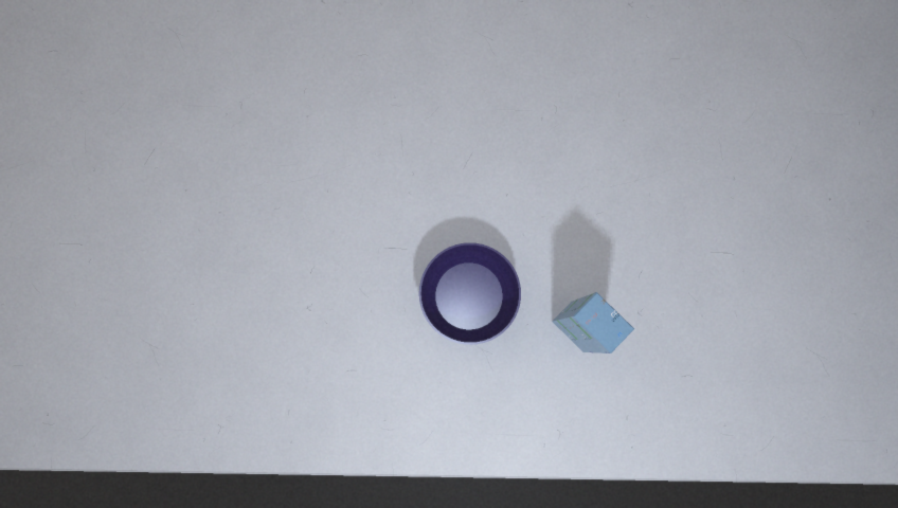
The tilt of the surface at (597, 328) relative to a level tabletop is 1°.
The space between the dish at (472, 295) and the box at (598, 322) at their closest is 0.03 m.
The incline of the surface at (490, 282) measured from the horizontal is 1°.
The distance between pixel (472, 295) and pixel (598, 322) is 0.13 m.
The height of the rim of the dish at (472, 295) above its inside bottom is 0.03 m.
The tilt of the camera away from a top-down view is 8°.
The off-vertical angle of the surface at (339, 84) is 90°.
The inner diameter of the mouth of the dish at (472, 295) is 0.08 m.
